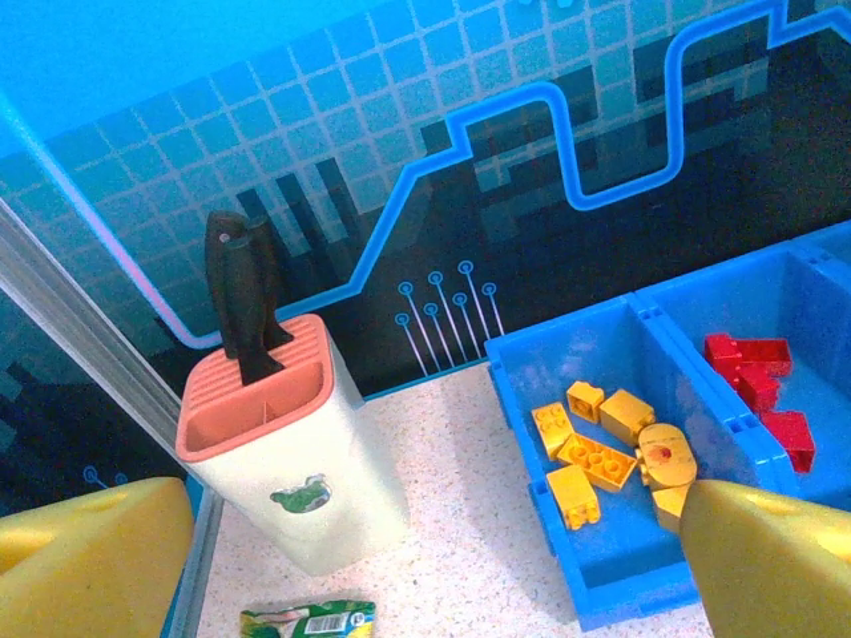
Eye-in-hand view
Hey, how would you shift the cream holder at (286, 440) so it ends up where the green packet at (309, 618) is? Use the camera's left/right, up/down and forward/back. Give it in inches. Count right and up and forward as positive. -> (+0.1, -6.6, +2.3)
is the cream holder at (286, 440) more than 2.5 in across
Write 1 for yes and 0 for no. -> 1
